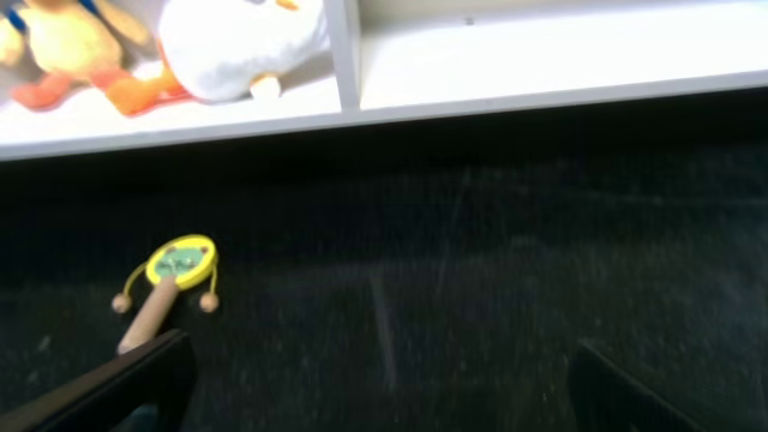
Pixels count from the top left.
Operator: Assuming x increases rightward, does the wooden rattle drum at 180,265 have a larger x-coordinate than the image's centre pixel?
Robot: no
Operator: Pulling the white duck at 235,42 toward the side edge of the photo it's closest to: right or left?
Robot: left
